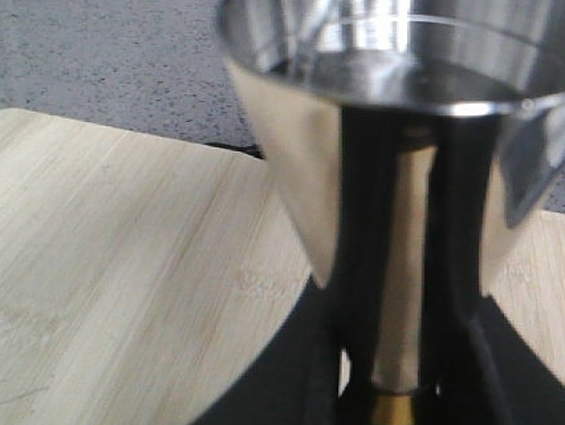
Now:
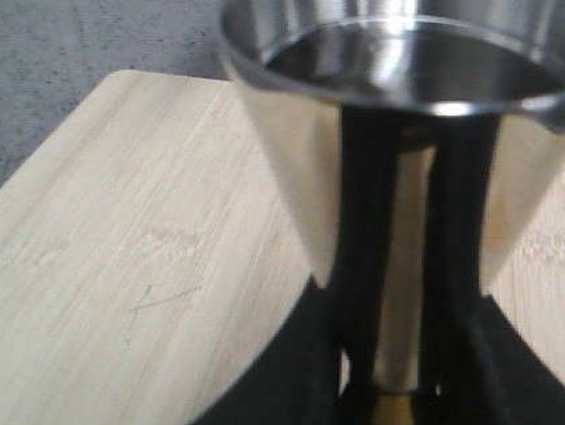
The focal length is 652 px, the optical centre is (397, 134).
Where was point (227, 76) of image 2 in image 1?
[134, 120]
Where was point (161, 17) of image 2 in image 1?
[71, 47]
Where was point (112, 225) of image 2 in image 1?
out of view
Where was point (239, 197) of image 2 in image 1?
[115, 273]
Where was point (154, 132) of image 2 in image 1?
[31, 186]
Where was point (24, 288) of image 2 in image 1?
out of view
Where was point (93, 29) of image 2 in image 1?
out of view
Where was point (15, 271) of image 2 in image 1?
out of view
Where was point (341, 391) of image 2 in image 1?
on the gripper
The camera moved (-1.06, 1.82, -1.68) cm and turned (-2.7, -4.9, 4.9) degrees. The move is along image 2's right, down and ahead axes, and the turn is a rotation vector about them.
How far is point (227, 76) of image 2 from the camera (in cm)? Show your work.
Match in image 1: (134, 120)
Lens distortion: small
With the camera's turn undone = (134, 120) rotated by (2.7, 4.9, -4.9) degrees = (195, 110)
Shift in y = 110 − 76 = 34 px
Pixels from centre = 110 − 134 = -24 px
Depth = (focal length × move down − pixels from centre × move ahead) / shift = (652 × 1.82 − (-24) × (-1.68)) / 34 = (1186.64 − 40.32) / 34 = 1146.32 / 34 = 33.7 cm
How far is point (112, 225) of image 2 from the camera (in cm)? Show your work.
Match in image 1: out of view, so can't triangulate
Depth by eye ≈ 21.8 cm
